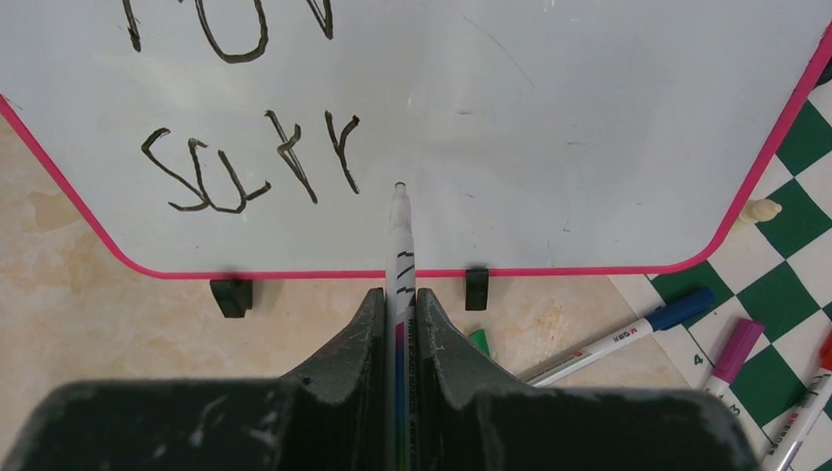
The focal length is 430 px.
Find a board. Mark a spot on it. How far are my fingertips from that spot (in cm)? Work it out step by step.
Where the fingertips would meet: pixel (405, 297), depth ≈ 14.9 cm
Board: pixel (227, 122), depth ≈ 19.3 cm
Ahead = object depth - fingertip depth = 19.3 - 14.9 = 4.4 cm
Right of the fingertips ≈ -8.2 cm
Down from the fingertips ≈ -7.4 cm
Total distance = √(ahead² + right² + down²) = √(4.4² + (-8.2)² + (-7.4)²) = 11.9 cm
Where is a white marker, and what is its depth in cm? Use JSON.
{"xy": [399, 299], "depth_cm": 12.3}
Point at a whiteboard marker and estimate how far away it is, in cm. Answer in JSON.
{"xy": [747, 333], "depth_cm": 25.2}
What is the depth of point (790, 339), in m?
0.259
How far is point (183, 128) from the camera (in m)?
0.195
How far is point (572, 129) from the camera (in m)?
0.186
